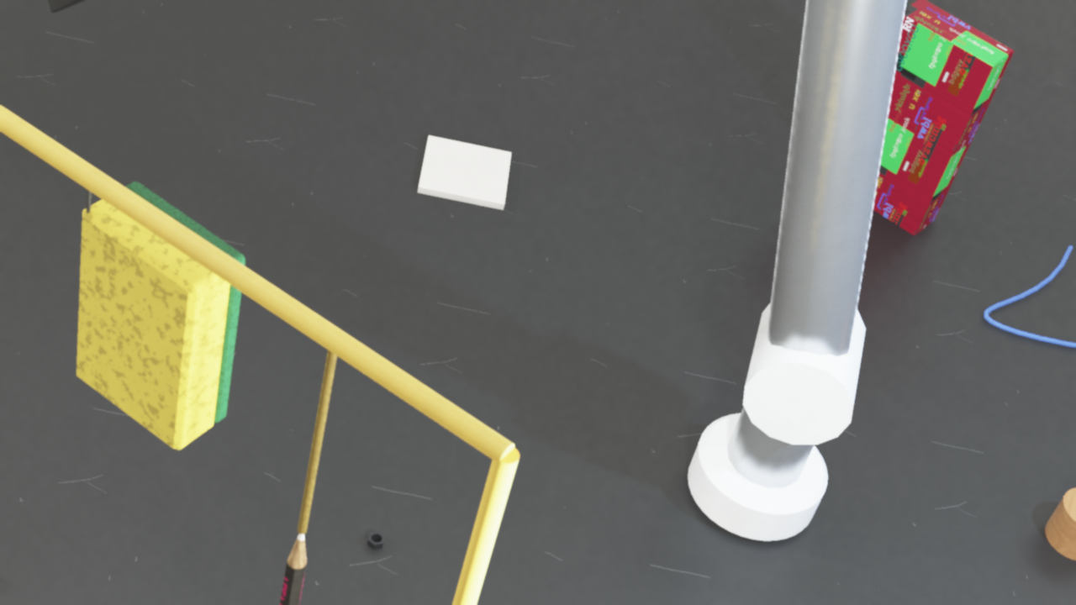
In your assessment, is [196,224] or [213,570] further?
[213,570]

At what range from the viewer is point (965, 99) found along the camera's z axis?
1.308 metres

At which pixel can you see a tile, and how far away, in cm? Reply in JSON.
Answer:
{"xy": [465, 172], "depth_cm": 132.6}

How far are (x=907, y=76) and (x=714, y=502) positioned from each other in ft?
1.384

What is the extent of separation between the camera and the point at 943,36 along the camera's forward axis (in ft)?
4.256

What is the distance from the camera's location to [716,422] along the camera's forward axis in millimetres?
1138

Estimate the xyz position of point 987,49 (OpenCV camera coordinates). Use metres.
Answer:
(0.344, -0.193, 1.295)

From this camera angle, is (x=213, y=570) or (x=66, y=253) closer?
(x=213, y=570)

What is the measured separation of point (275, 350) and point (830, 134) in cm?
42.6

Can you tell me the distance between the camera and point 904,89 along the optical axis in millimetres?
1339

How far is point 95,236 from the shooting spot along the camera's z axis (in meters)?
0.597

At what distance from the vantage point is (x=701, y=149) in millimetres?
1423

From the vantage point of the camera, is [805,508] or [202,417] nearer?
[202,417]

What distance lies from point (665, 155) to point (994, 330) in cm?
30.1

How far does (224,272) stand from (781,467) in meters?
0.599

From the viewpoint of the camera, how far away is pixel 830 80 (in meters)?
0.903

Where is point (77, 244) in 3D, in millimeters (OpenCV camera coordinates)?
(-323, -40, 1187)

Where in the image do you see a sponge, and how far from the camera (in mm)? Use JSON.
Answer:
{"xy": [155, 323], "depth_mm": 600}

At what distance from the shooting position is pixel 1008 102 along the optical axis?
5.174 feet
